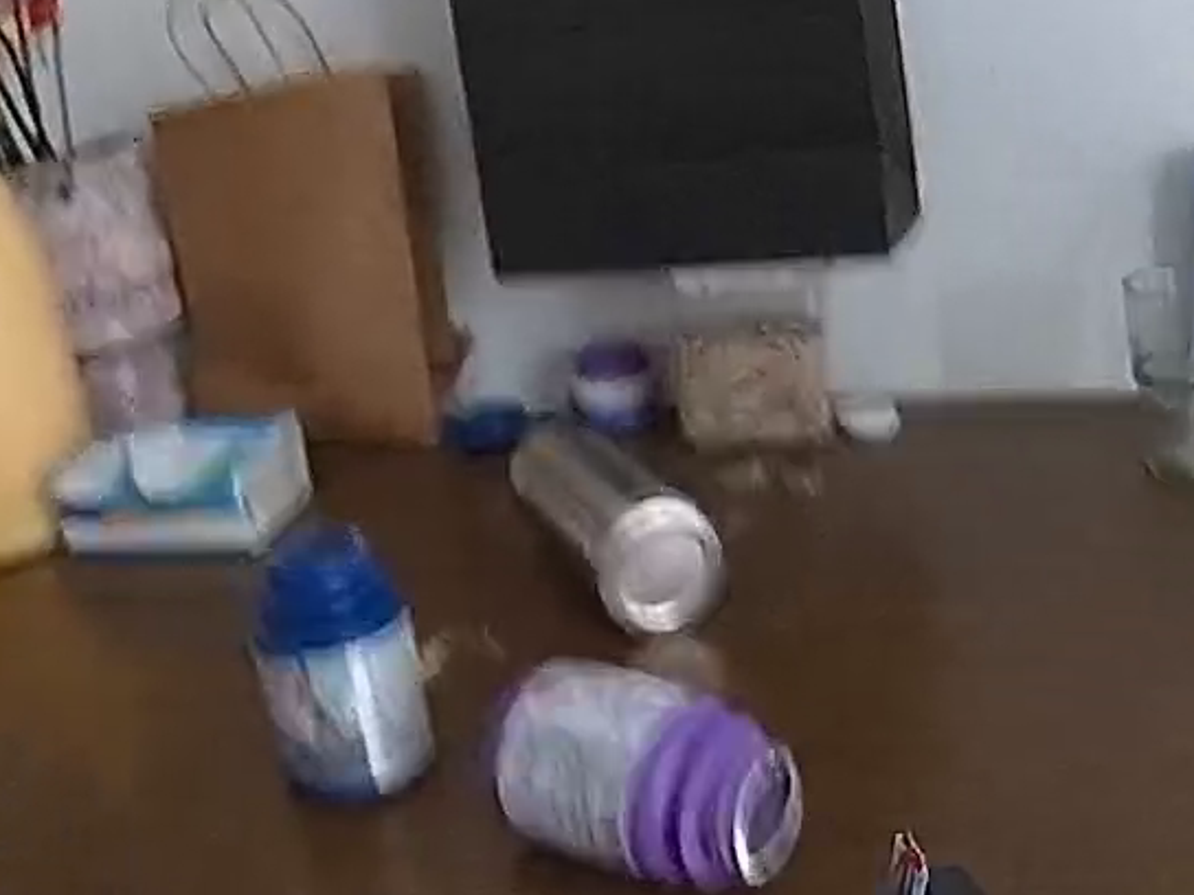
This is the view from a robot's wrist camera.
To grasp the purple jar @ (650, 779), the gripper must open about 6.3cm.
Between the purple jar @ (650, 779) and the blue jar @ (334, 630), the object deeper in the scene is the blue jar.
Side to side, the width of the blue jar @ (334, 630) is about 6.3cm.
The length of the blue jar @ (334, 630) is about 10.9cm.
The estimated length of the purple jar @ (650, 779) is 10.8cm.
